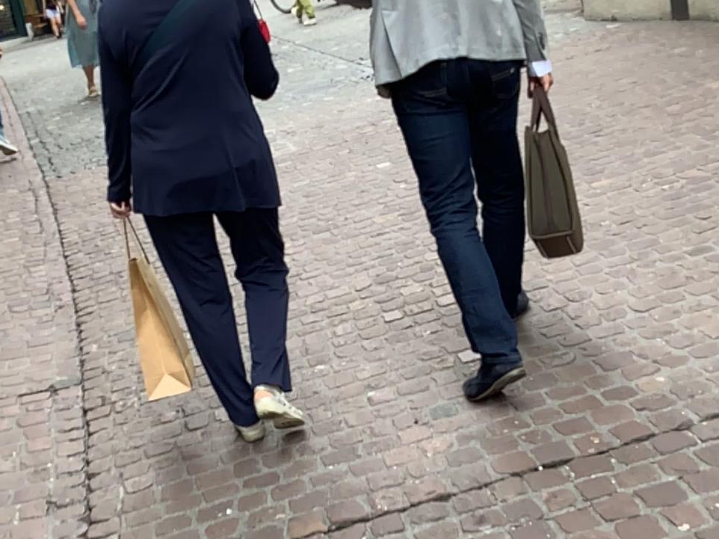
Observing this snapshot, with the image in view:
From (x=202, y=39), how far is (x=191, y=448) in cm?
124

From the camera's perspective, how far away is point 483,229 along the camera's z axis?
3403 millimetres

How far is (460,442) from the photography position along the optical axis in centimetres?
320

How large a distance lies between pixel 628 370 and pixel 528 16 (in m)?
1.03

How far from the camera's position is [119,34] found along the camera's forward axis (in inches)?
124

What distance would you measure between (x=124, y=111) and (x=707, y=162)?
2.79 metres

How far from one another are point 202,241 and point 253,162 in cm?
30

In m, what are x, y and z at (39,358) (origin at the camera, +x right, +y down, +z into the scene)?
(-1.26, 0.35, 4.62)

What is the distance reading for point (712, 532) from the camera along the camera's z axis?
2557mm

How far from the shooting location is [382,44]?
330 cm

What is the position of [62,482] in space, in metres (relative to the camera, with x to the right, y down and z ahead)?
(-0.89, 0.64, 3.51)

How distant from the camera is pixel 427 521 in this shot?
2.86m

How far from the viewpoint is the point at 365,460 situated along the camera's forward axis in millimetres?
3227

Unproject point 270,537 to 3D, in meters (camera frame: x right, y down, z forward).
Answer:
(-0.22, 0.67, 2.94)

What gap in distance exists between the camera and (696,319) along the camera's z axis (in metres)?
3.58

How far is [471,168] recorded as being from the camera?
339cm
